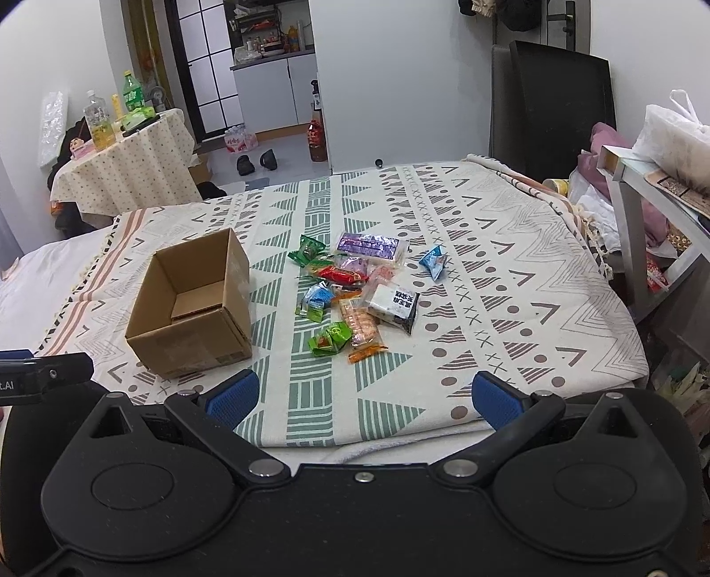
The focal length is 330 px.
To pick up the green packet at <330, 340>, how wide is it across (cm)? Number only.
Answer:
3.6
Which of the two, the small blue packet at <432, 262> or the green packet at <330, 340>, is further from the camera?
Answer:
small blue packet
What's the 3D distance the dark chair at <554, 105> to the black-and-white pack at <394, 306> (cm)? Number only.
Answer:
72.6
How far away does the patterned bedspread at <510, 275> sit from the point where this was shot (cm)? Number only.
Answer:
48.5
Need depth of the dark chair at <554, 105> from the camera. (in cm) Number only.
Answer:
66.5
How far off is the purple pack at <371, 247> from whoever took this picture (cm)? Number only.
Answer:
55.2
